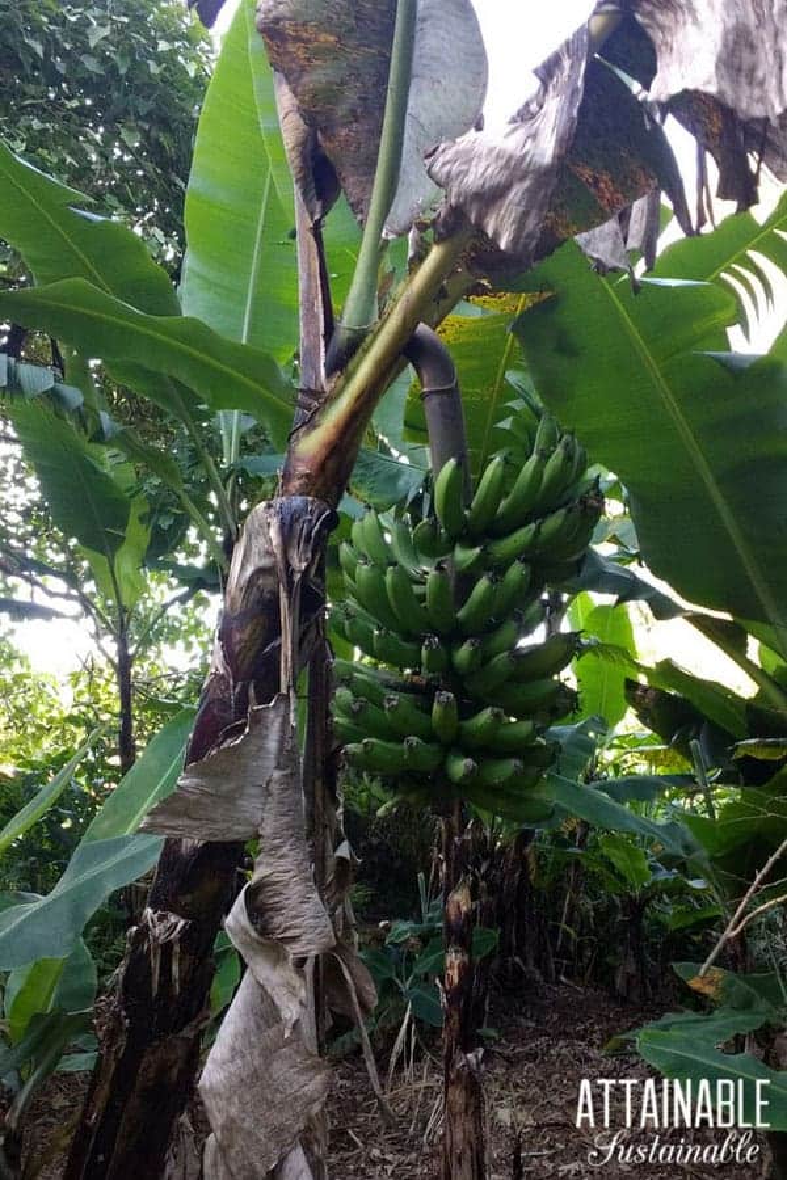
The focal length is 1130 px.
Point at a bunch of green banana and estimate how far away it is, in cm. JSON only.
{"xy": [466, 631], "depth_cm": 203.9}
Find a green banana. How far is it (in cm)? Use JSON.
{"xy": [521, 496], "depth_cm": 209.1}
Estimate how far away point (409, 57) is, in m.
1.95
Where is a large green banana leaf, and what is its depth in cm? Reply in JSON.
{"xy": [72, 479], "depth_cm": 293.7}
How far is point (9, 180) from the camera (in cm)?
225.6
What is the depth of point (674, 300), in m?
2.37
